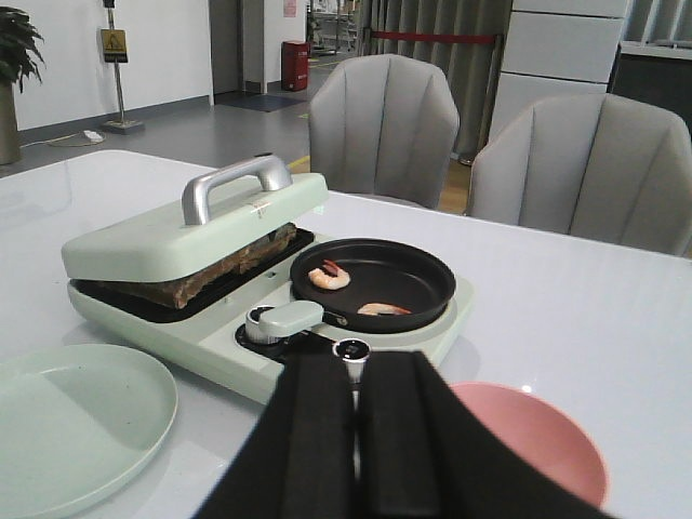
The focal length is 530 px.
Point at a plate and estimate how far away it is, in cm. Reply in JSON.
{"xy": [88, 410], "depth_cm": 44.1}
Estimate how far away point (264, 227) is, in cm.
51.5
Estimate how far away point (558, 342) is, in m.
0.58
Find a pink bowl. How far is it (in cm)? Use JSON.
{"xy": [532, 427], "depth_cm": 41.1}
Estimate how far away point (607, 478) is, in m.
0.34
